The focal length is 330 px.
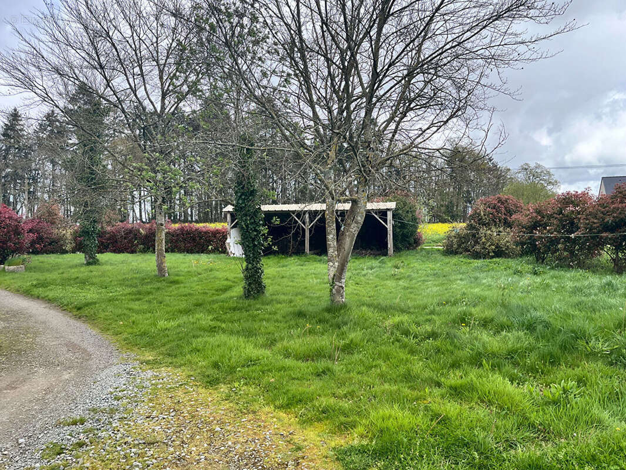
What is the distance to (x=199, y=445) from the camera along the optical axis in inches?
109

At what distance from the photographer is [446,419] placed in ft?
9.27

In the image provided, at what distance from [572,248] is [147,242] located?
20.6 metres

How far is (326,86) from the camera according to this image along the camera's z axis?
247 inches

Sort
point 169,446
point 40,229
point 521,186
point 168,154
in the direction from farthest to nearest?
point 521,186 > point 40,229 > point 168,154 > point 169,446

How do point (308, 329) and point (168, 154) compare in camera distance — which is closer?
point (308, 329)

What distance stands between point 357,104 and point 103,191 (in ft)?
24.8

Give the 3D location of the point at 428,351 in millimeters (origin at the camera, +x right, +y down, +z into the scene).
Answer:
(1505, 1512, 4305)

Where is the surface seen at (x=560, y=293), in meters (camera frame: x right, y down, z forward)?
(4.81, 1.14, 6.42)

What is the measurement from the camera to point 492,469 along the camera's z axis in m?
2.30

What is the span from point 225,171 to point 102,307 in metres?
4.22

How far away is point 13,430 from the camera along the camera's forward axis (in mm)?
3076

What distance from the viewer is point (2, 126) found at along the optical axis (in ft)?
101

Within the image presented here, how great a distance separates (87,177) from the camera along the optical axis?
1220 cm

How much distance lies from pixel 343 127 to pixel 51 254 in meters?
22.1

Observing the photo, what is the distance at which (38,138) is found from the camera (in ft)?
36.0

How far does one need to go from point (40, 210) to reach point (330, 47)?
18.2 metres

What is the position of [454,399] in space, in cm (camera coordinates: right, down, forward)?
(135, 156, 315)

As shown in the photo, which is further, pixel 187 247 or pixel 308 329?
pixel 187 247

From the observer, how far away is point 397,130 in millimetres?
6051

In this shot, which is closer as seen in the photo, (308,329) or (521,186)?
(308,329)

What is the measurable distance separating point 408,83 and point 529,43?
1958mm

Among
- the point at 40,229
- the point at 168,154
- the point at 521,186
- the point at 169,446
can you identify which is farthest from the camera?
the point at 521,186
